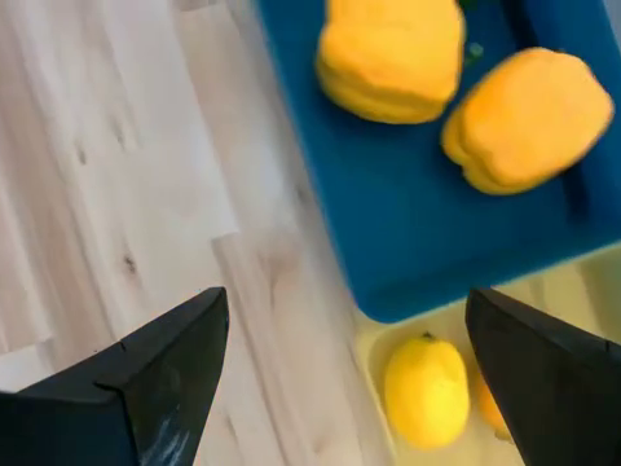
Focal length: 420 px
(1) Suppose the lemon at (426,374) and a cup placed at the exact middle of the image trade positions. Which way does the lemon travel, left or right?
Solution: Left.
(2) Would a sideways shift to the camera's left take the gripper away from or toward the lemon?
Solution: Away from.
